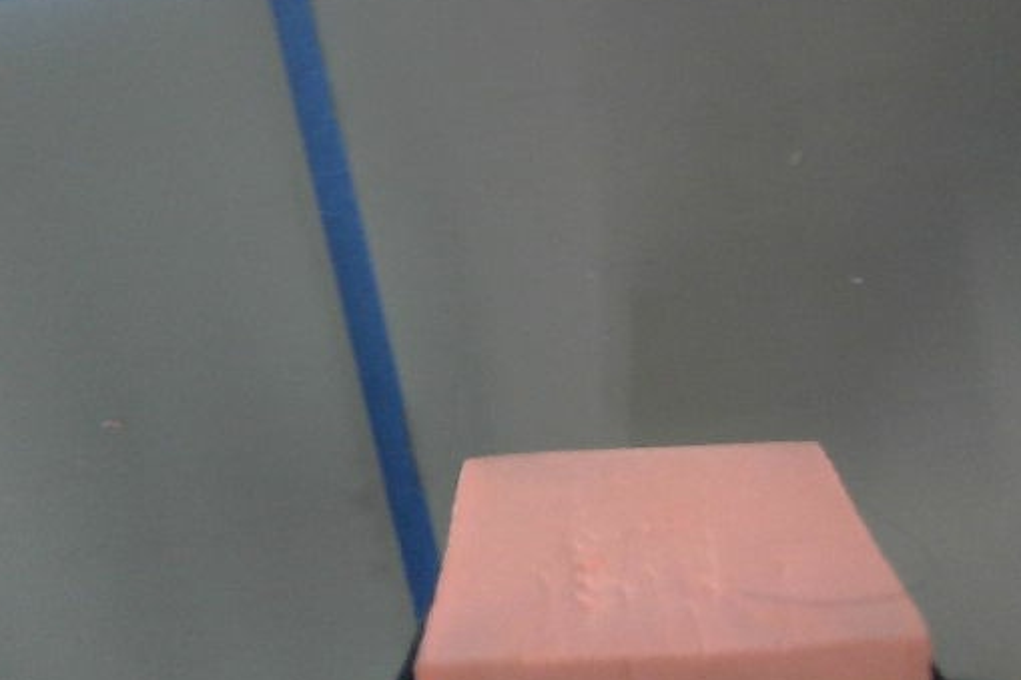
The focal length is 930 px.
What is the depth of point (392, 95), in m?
0.227
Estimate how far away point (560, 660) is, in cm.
11.2
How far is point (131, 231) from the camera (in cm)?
23.6
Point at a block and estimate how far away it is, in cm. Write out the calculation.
Pixel: (650, 610)
Edge pixels: (432, 607), (915, 607)
Size in the image = 915 − 432 = 483 px
Actual size ≈ 6.2 cm
Distance = focal length × actual size / size in the image = 930 × 6.2 / 483 = 11.9 cm
